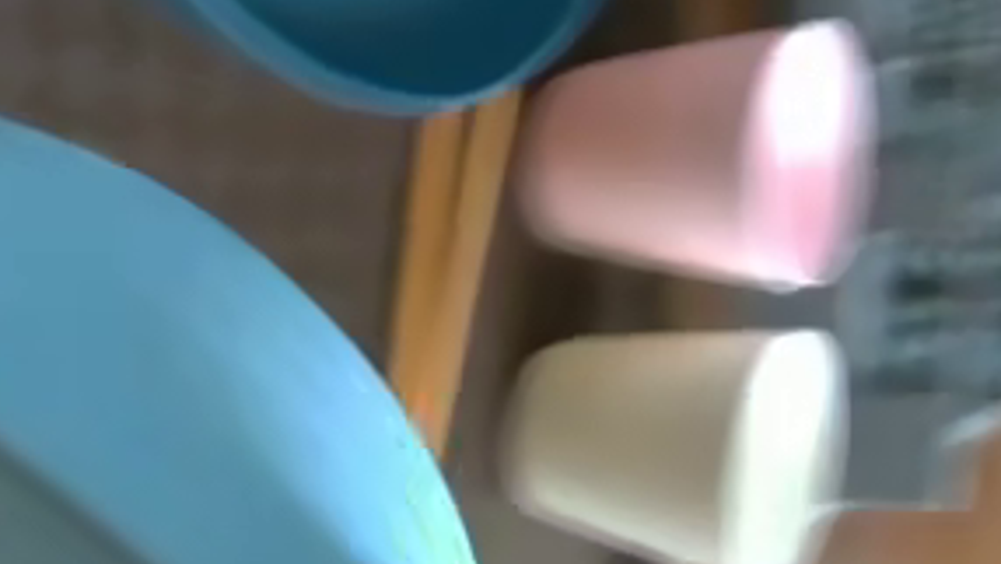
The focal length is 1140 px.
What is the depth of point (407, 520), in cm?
9.1
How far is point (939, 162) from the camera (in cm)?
44.9
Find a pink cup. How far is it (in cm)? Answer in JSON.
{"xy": [698, 141], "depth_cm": 31.0}
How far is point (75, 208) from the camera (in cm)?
8.6
